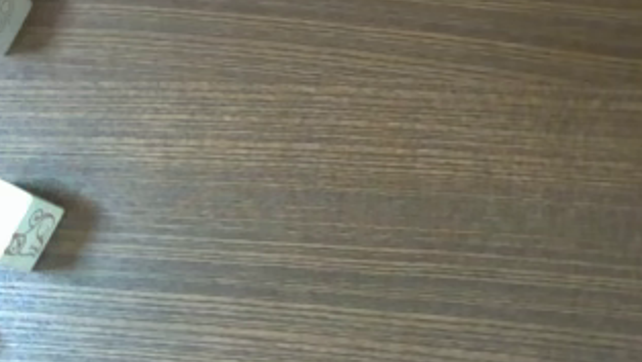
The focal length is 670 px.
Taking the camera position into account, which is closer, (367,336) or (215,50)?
(367,336)

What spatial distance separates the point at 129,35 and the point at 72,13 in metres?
0.03

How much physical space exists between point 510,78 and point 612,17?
0.06 metres

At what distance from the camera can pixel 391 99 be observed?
299 mm

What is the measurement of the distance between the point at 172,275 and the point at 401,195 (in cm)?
10.4

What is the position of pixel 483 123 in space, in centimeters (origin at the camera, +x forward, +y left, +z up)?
(29.3, -7.3, 2.5)

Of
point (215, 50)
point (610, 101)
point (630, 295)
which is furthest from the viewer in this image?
point (215, 50)

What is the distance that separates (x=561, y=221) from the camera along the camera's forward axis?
0.28 meters

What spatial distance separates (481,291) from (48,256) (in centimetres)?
18.7

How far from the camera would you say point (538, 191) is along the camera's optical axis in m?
0.28

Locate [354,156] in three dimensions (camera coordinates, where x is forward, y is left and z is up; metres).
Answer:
(0.293, -0.015, 0.011)

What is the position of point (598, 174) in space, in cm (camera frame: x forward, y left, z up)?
(28.3, -12.1, 0.3)

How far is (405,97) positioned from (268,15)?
76mm

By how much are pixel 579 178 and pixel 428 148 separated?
0.07 meters

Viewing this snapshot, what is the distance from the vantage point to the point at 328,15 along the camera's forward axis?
0.31 meters

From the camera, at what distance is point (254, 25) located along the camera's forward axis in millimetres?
313

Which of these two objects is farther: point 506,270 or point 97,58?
point 97,58

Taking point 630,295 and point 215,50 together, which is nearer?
point 630,295

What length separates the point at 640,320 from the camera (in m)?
0.27

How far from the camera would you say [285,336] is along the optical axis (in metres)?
0.28

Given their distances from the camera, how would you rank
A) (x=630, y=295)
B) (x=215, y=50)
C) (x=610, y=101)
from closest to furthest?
1. (x=630, y=295)
2. (x=610, y=101)
3. (x=215, y=50)

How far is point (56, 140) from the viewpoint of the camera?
306mm

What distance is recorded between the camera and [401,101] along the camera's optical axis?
29.8 cm
